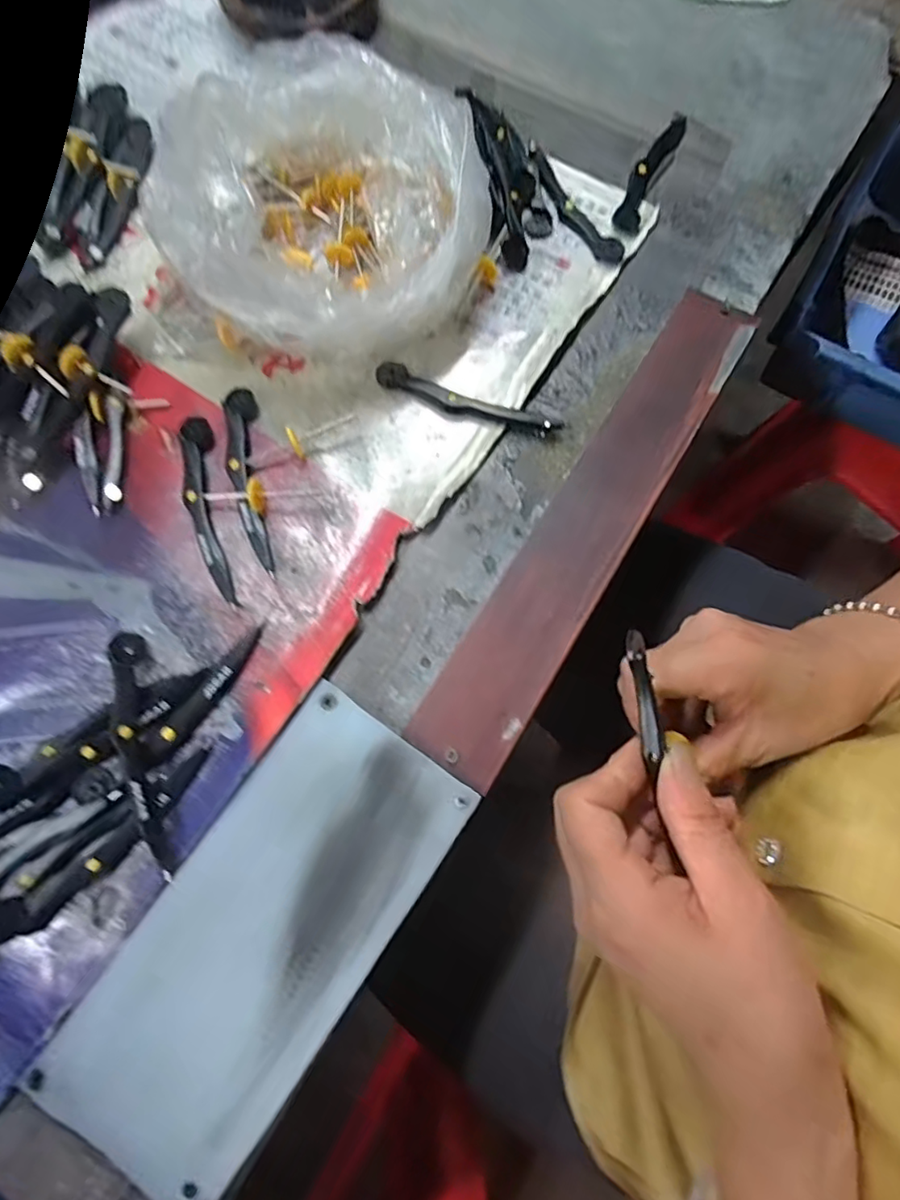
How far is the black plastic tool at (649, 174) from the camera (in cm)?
38.9
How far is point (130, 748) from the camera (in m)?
0.268
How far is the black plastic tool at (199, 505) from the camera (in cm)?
31.5
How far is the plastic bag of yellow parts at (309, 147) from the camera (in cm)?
32.7
